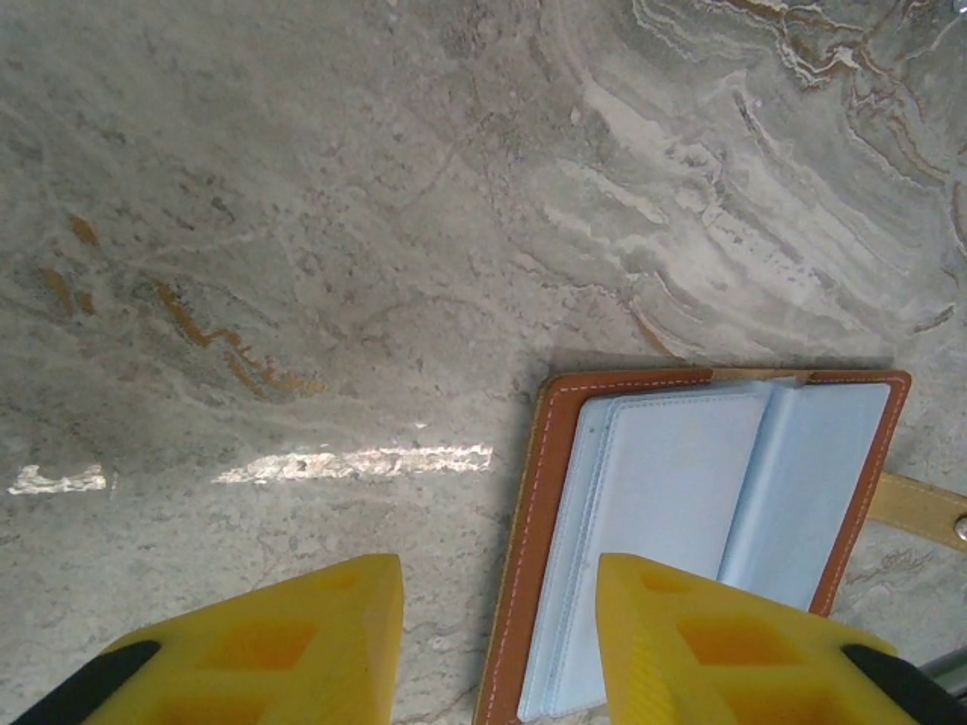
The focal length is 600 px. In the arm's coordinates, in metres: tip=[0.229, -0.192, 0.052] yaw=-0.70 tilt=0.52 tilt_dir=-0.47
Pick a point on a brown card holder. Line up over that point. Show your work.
Brown card holder: at (562, 399)
Where the gripper would land: (404, 471)
Error right in the picture: about 0.035 m
Error up in the picture: about 0.013 m
Picture right, in the arm's axes = (cos(yaw), sin(yaw)) = (cos(-0.70), sin(-0.70)) = (0.765, -0.644)
Picture up, in the arm's axes = (-sin(yaw), cos(yaw)) = (0.644, 0.765)
Move = error right * picture right + error up * picture up = 0.035 * (0.765, -0.644) + 0.013 * (0.644, 0.765) = (0.035, -0.013) m
Goal = tip + move = (0.229, -0.192) + (0.035, -0.013) = (0.264, -0.205) m
Length of the move = sqrt(0.035^2 + (-0.013)^2) = 0.037 m
Lined up to begin with (within 0.02 m)? 0.037 >= 0.02, so no
